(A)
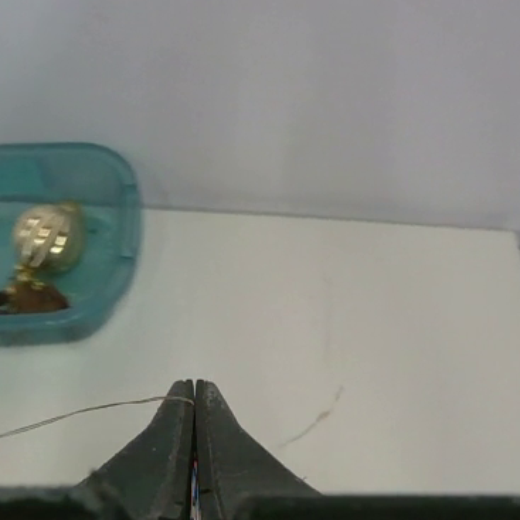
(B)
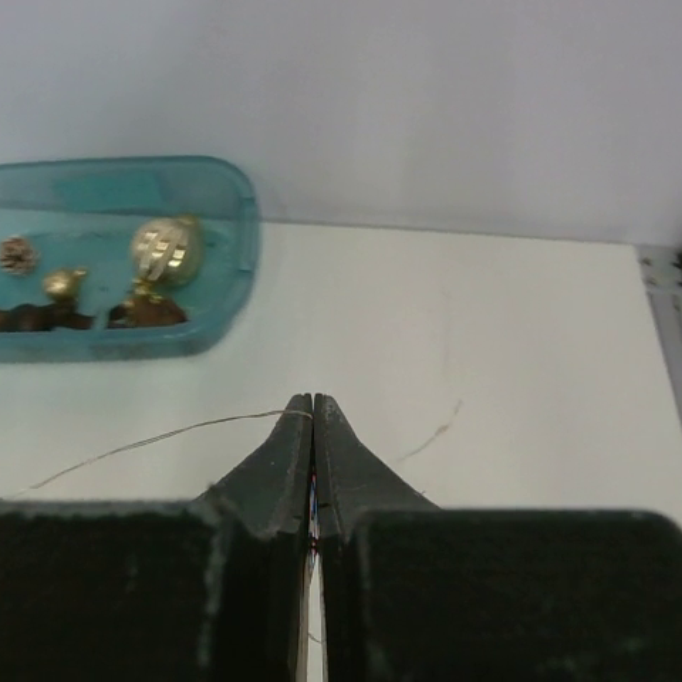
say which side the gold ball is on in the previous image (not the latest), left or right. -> left
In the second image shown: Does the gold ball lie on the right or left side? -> left
